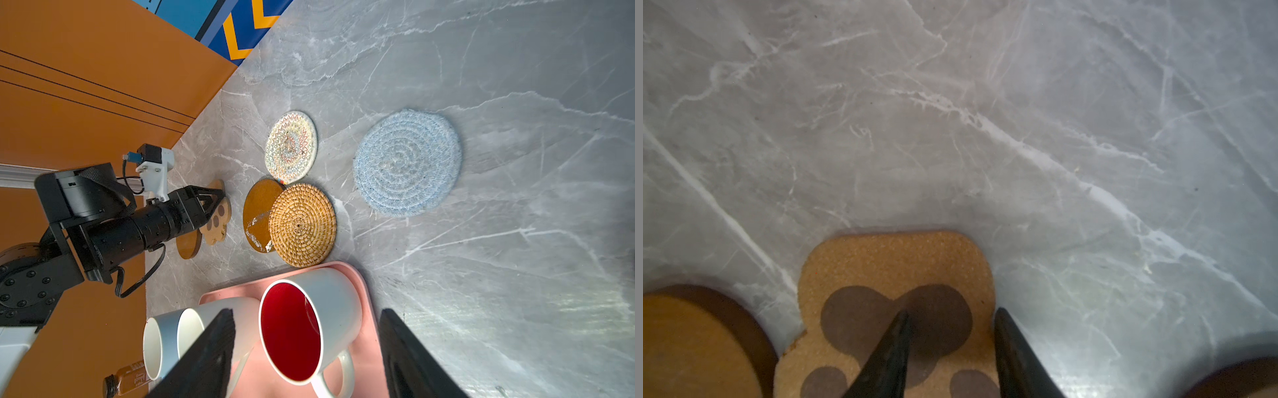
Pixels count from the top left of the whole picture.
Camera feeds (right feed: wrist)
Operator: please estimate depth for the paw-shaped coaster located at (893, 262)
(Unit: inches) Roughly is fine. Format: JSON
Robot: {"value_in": 4}
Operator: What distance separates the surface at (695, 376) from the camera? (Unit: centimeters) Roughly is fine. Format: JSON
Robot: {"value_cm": 10}
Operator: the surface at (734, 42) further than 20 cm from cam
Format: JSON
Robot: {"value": false}
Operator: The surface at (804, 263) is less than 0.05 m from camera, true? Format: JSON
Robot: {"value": false}
